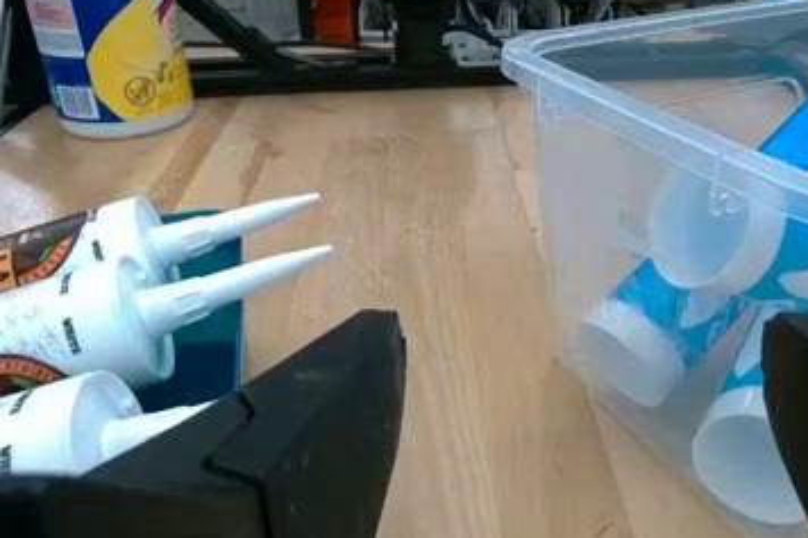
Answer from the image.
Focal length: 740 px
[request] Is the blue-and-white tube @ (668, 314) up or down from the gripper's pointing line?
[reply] Down.
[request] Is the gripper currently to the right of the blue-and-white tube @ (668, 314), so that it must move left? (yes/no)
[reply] no
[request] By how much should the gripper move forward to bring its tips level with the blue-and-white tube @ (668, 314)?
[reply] Approx. 14.2cm.
